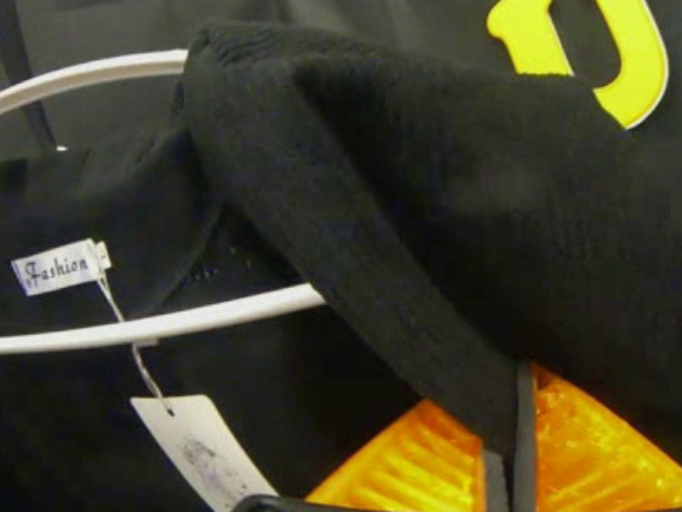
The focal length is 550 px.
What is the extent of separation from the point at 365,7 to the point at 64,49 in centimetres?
76.7

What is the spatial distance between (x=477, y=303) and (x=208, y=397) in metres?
0.100

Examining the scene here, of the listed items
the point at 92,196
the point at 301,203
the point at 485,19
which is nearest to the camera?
the point at 301,203

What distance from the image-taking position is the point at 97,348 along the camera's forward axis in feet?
0.612

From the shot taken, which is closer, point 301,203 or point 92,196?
point 301,203

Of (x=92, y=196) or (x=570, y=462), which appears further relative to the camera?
(x=92, y=196)

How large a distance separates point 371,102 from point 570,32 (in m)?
0.731

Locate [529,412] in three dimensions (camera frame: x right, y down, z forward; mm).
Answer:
(40, 43, 116)

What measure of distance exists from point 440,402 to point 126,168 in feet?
0.432

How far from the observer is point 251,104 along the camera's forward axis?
12.5cm

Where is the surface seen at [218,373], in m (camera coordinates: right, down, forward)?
(-0.043, 0.045, 0.173)

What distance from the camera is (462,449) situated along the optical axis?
0.110m

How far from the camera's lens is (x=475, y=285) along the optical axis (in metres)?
0.137

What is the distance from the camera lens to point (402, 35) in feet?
3.166

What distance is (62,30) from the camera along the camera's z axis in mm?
1091

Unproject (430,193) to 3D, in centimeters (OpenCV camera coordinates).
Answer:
(2.2, -1.8, 13.2)

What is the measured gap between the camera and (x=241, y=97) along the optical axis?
127mm

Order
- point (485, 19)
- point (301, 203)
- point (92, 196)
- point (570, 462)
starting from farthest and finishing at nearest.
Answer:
point (485, 19) → point (92, 196) → point (301, 203) → point (570, 462)

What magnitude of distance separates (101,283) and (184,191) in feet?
0.168

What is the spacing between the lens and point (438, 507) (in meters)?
0.092

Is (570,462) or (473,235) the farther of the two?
(473,235)

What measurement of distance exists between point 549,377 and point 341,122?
92mm

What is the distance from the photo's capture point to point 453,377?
121 millimetres
